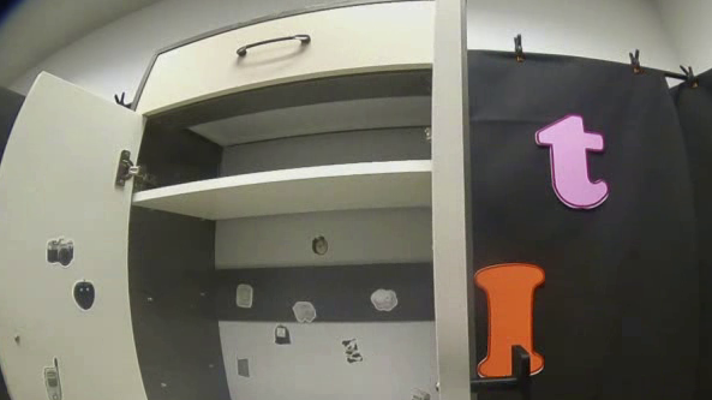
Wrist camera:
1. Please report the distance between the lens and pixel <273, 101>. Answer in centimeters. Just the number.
18.8
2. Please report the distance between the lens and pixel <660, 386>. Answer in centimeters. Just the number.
19.9
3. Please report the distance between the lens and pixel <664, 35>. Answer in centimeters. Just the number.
38.2
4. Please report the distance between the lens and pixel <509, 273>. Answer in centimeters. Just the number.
25.6
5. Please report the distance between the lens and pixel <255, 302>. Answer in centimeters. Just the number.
24.5
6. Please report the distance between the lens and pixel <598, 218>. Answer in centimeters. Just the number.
25.3
